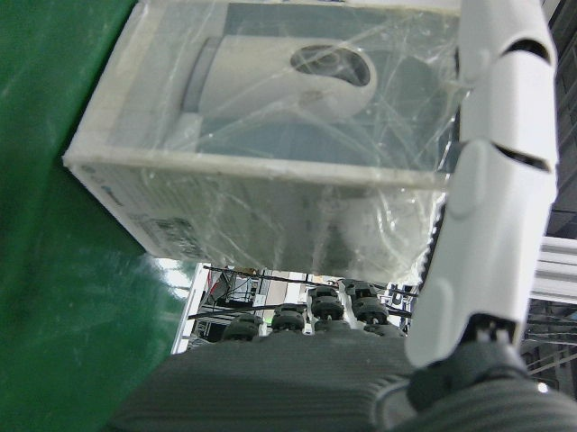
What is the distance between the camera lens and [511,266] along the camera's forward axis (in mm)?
70

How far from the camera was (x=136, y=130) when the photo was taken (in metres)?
0.119

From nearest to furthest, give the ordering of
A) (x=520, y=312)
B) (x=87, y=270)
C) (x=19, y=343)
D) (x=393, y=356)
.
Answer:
(x=520, y=312)
(x=393, y=356)
(x=19, y=343)
(x=87, y=270)

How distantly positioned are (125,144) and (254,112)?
1.48 inches

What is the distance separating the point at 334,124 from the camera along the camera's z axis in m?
0.121

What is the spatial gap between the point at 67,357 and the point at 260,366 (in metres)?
0.084

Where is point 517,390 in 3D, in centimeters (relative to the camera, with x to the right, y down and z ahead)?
(3.7, 2.8, 6.8)

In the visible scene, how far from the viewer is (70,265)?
0.435 ft

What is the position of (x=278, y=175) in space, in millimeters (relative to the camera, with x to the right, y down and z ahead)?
(-3, -12, 117)

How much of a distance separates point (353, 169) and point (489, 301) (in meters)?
0.055

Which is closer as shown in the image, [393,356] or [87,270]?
[393,356]

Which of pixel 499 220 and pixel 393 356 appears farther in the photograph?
pixel 393 356

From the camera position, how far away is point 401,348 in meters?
0.094

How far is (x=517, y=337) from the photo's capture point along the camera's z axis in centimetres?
7.0

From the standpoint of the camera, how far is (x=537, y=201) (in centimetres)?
7.2

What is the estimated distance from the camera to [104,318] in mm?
163

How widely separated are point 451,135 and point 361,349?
5.7 centimetres
